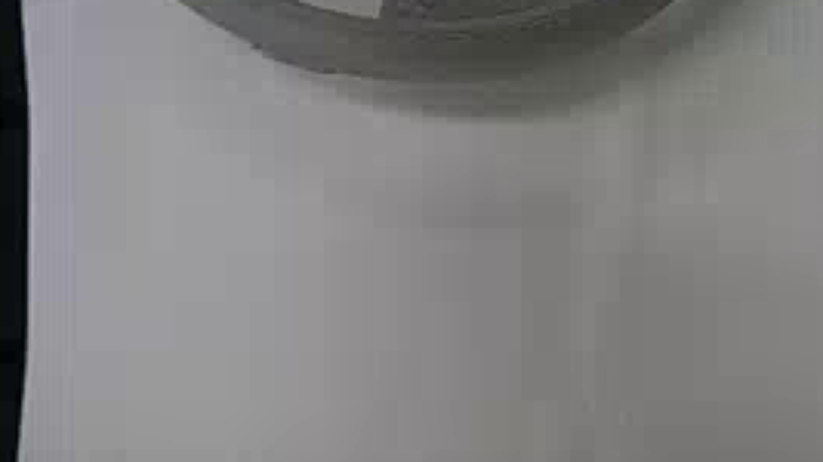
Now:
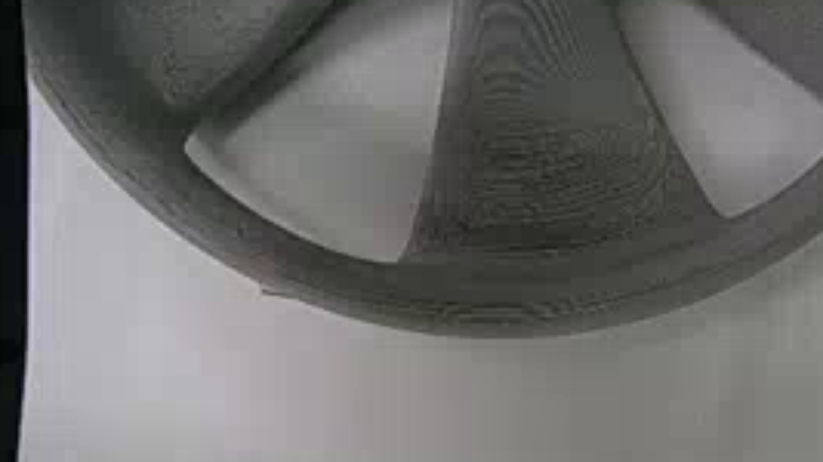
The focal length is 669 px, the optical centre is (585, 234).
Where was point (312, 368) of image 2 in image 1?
[304, 133]
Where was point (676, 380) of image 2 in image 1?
[594, 125]
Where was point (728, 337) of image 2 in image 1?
[631, 91]
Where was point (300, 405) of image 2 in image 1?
[296, 162]
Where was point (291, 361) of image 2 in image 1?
[286, 129]
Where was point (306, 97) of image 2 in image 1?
out of view
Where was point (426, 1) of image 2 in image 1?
out of view
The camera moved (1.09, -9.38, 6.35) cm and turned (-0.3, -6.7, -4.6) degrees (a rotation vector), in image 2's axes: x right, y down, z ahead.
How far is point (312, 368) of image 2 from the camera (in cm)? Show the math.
In image 1: (304, 133)
Lens distortion: small
Without the rotation = (304, 133) rotated by (0.3, 6.7, 4.6) degrees = (400, 115)
Shift in y = 115 − 368 = -253 px
Pixels from centre = 115 − 234 = -119 px
Depth = (focal length × move down − pixels from centre × move ahead) ÷ shift = (669 × (-9.38) − (-119) × 6.35) ÷ (-253) = (-6275.22 − (-755.65)) ÷ (-253) = -5519.57 ÷ (-253) = 21.8 cm
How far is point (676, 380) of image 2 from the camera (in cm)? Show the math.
In image 1: (594, 125)
Lens distortion: small
Without the rotation = (594, 125) rotated by (0.3, 6.7, 4.6) degrees = (682, 125)
Shift in y = 125 − 380 = -255 px
Pixels from centre = 125 − 234 = -109 px
Depth = (focal length × move down − pixels from centre × move ahead) ÷ shift = (669 × (-9.38) − (-109) × 6.35) ÷ (-255) = (-6275.22 − (-692.15)) ÷ (-255) = -5583.07 ÷ (-255) = 21.9 cm
